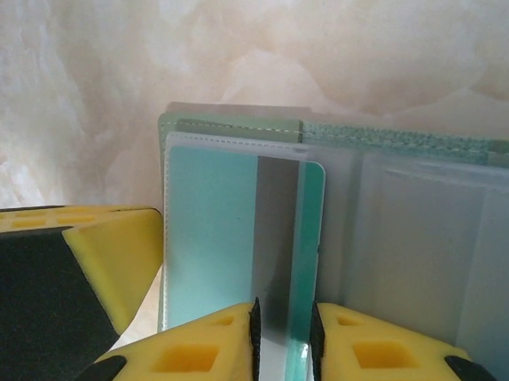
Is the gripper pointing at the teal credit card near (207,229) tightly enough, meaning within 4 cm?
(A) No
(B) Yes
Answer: B
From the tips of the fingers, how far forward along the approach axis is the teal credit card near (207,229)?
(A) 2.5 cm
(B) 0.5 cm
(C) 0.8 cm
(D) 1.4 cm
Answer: A
